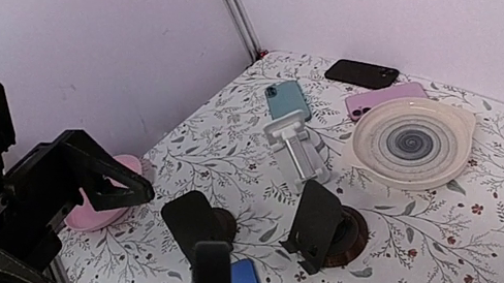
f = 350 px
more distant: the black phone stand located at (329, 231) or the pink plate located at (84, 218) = the pink plate
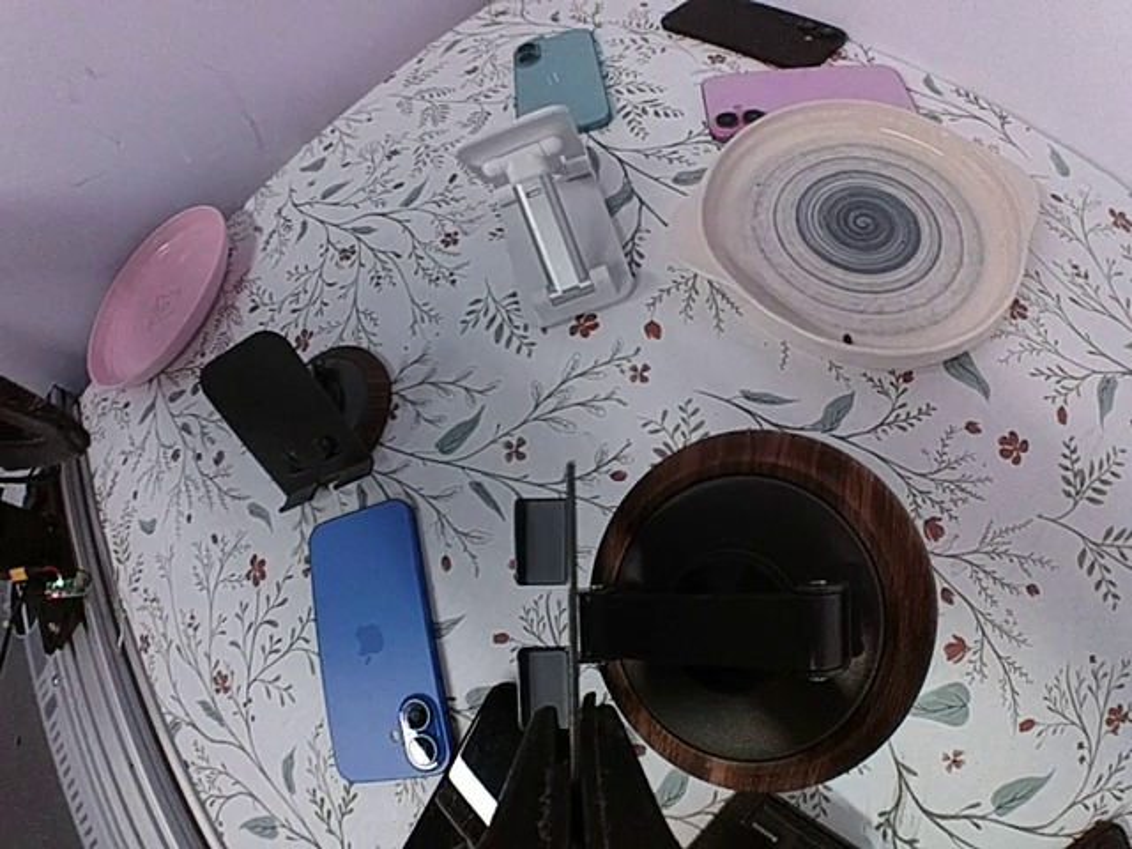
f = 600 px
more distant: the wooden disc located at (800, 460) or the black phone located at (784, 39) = the black phone
